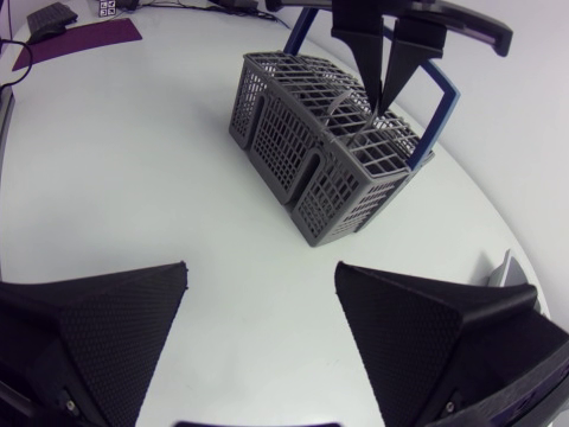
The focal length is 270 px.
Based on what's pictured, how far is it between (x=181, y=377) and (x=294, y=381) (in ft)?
0.318

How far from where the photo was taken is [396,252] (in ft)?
1.106

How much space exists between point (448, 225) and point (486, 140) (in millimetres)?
323

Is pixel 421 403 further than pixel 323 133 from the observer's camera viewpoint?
No

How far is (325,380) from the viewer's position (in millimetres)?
215

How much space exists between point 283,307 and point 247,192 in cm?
14.0

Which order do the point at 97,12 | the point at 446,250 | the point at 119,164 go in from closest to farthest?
the point at 119,164 → the point at 446,250 → the point at 97,12

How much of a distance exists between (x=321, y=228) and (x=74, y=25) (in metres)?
0.925

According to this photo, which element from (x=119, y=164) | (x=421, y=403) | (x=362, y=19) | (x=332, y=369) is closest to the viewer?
(x=421, y=403)

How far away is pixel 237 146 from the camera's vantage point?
1.172 ft

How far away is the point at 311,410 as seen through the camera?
0.193 metres

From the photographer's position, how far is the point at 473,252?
1.324 feet

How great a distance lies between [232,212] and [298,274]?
9.7 centimetres

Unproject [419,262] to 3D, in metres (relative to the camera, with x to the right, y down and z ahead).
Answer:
(0.188, 0.070, 0.340)

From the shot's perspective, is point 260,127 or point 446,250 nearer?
point 260,127

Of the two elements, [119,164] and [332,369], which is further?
[119,164]

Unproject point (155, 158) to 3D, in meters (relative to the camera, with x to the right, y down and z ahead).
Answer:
(-0.157, -0.067, 0.299)

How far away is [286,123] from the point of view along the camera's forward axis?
26.5 centimetres

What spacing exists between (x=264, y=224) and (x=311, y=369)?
16.0 centimetres

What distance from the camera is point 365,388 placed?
218mm

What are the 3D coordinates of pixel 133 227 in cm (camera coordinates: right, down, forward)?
(-15.1, 1.5, 24.0)

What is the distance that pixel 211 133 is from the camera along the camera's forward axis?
14.01 inches

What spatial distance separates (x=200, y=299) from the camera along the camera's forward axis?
0.225 meters
